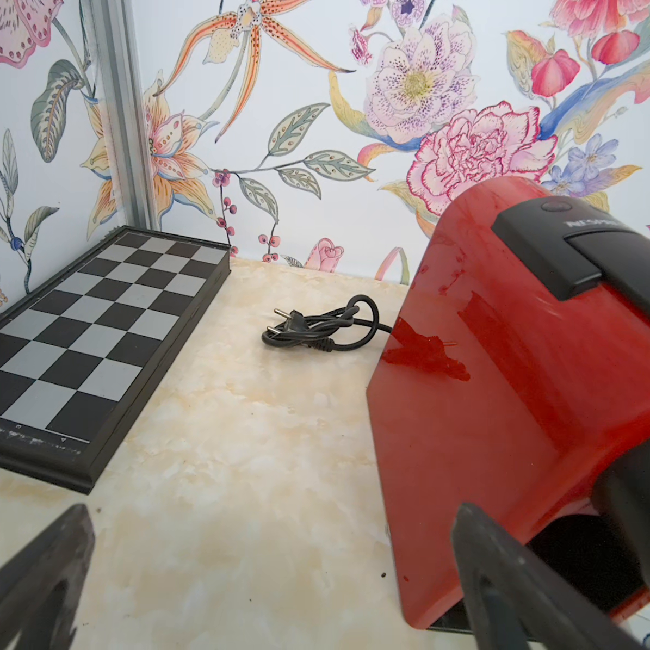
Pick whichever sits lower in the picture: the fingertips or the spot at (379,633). the spot at (379,633)
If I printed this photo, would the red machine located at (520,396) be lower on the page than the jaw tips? no
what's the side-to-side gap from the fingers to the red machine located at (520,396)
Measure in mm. 102 to the right
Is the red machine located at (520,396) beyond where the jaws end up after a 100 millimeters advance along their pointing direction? no
